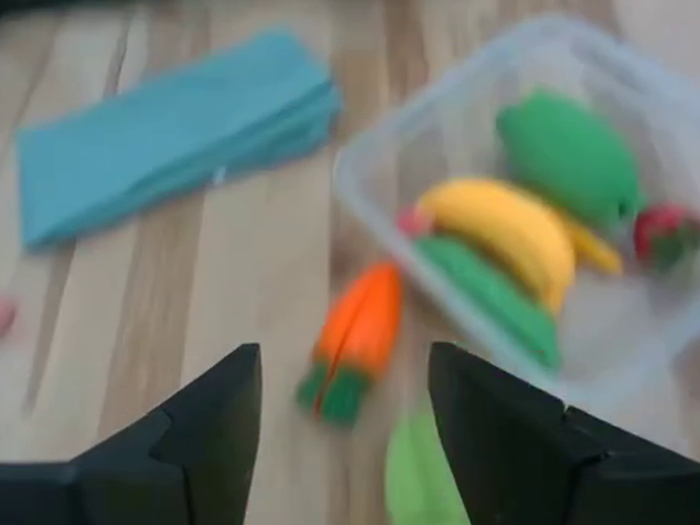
If the red strawberry at <671, 230> and the yellow banana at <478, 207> exchange spots in this image, where does the yellow banana sit relative to the red strawberry at <671, 230>, right or left?
=> Right.
Where would the yellow banana land, bottom or top, once the image is given a quarter-turn clockwise?
=> Bottom.
